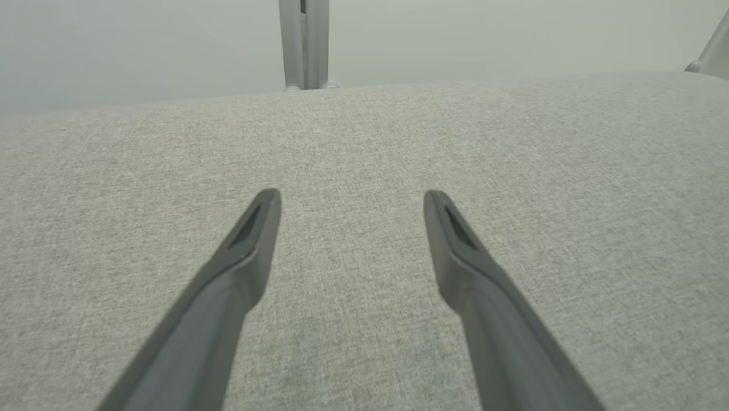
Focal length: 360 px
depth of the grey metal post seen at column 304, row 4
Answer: Around 52.2 cm.
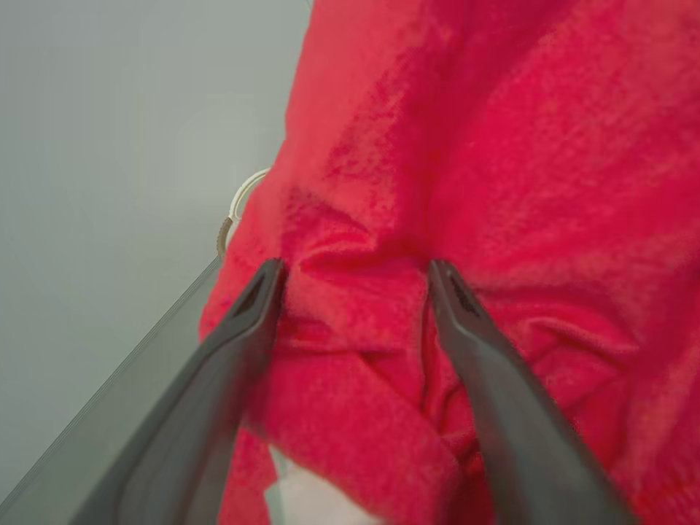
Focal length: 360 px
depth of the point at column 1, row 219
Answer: Around 40.0 cm.
